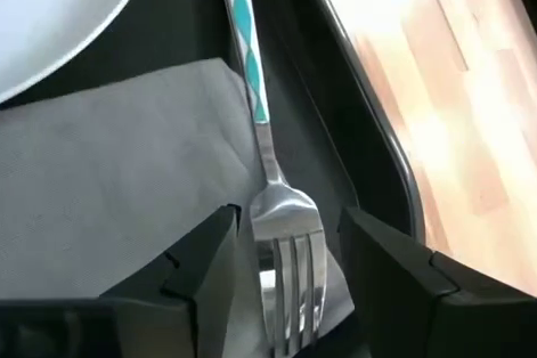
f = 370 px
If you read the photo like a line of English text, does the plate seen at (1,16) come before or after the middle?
Before.

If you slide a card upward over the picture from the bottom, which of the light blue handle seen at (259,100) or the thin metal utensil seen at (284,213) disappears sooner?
The thin metal utensil.

